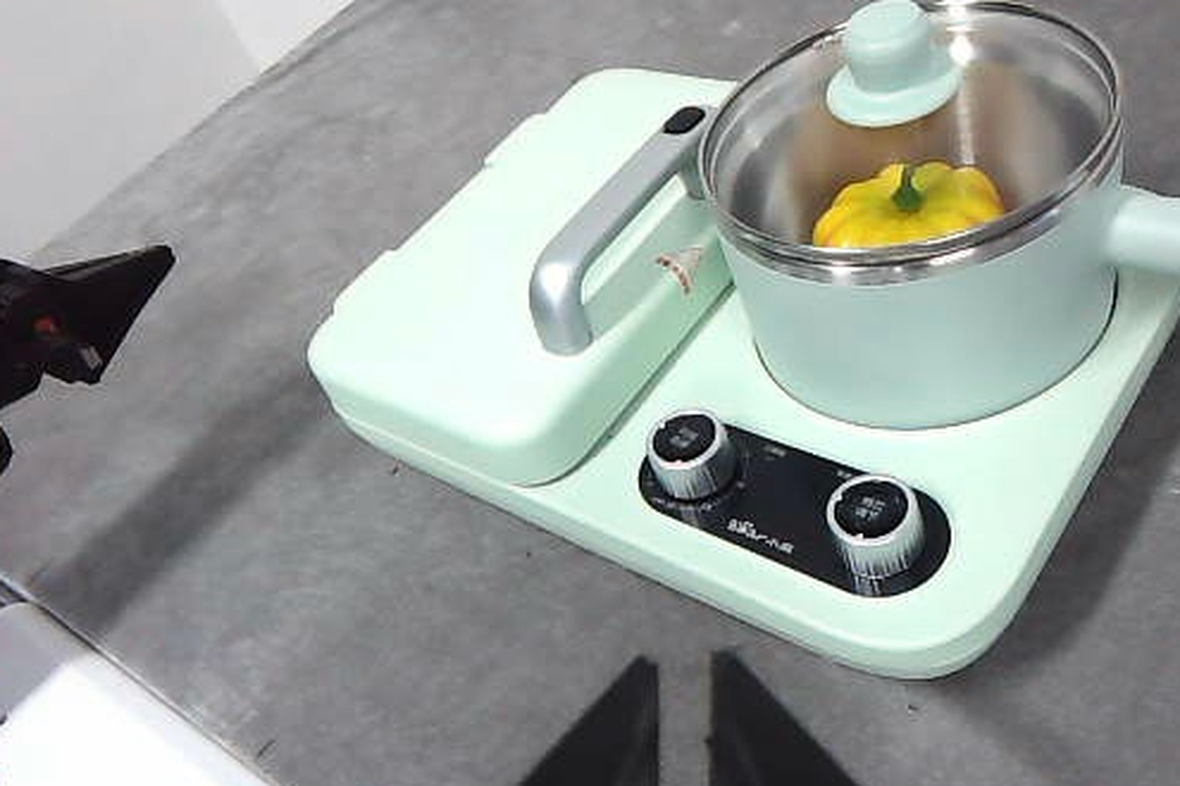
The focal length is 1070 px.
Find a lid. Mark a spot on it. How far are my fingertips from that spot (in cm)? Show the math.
Where the fingertips would meet: at (688, 692), depth ≈ 12.3 cm
Lid: at (997, 86), depth ≈ 43.2 cm
Forward = object depth − fingertip depth = 43.2 − 12.3 = 30.9 cm
Right of the fingertips ≈ 12.6 cm
Down from the fingertips ≈ -16.9 cm
Total distance = √(forward² + right² + down²) = √(30.9² + 12.6² + (-16.9)²) = 37.4 cm
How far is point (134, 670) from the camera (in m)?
0.538
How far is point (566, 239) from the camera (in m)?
0.461
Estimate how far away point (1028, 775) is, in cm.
38.4
